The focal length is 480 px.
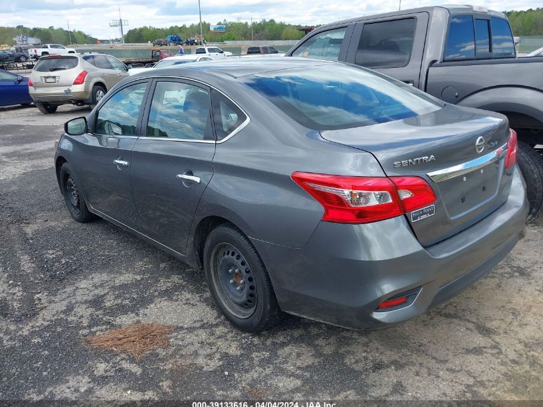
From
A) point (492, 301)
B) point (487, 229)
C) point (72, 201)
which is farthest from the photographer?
point (72, 201)

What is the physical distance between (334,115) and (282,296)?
1.12 m

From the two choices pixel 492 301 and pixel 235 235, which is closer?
pixel 235 235

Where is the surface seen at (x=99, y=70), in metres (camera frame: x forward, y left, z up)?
(14.78, 5.32, 4.12)

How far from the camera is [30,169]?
306 inches

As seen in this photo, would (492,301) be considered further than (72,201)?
No

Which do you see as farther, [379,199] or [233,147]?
[233,147]

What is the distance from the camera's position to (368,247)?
2266 millimetres

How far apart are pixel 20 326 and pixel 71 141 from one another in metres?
2.09

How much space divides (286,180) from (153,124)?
5.00ft

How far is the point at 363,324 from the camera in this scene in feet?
7.90

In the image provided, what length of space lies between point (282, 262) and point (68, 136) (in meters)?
3.33

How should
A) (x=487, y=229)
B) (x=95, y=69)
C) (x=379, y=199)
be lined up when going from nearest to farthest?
(x=379, y=199) < (x=487, y=229) < (x=95, y=69)

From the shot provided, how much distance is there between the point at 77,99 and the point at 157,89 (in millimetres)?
11949

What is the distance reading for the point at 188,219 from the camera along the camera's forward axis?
10.4 ft

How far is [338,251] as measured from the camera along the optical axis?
2.32 metres

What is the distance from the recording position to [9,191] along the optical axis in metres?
6.57

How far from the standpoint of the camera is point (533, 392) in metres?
2.45

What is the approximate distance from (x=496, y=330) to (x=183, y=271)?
7.80 ft

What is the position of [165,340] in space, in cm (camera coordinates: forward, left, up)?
(307, 68, -87)

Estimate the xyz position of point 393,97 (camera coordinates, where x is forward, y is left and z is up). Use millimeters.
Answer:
(3315, -844, 732)

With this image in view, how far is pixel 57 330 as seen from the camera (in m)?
3.21

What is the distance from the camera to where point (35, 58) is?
51095 mm
